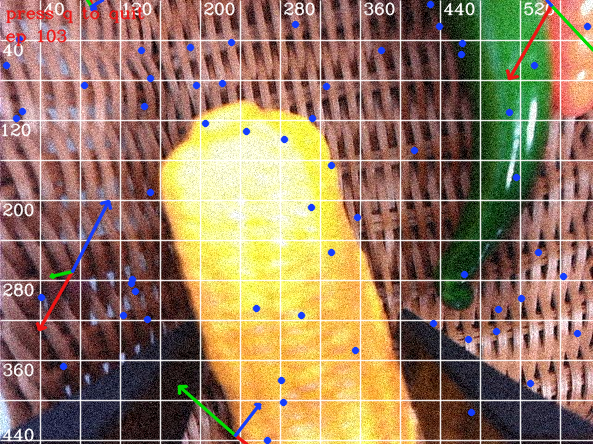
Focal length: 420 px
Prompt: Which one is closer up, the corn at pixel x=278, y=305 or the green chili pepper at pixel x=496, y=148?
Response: From the camera's viewpoint, the closer of the corn at pixel x=278, y=305 and the green chili pepper at pixel x=496, y=148 is the corn.

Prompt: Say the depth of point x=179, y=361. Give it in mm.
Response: From the viewpoint of this photo, point x=179, y=361 is 99 mm away.

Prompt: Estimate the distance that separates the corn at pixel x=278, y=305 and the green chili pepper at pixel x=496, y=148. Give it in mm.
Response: The distance separating the corn at pixel x=278, y=305 and the green chili pepper at pixel x=496, y=148 is roughly 77 mm.

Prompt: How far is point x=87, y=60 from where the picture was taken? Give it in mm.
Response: From where the picture was taken, point x=87, y=60 is about 113 mm away.

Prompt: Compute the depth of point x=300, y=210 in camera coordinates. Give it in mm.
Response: From the lens, point x=300, y=210 is about 95 mm away.

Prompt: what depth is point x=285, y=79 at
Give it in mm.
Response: Point x=285, y=79 is at a depth of 138 mm.

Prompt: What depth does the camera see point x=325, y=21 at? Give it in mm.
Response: Point x=325, y=21 has a depth from the camera of 136 mm.

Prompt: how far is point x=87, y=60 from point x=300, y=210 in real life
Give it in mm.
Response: The distance separating point x=300, y=210 and point x=87, y=60 is roughly 72 mm.

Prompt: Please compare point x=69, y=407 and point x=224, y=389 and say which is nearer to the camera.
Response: Of point x=69, y=407 and point x=224, y=389, the lower depth value goes to point x=69, y=407.

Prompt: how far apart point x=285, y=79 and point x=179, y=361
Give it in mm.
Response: From point x=285, y=79 to point x=179, y=361 it is 92 mm.

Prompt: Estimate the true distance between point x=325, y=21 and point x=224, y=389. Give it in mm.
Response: The Euclidean distance from point x=325, y=21 to point x=224, y=389 measures 114 mm.

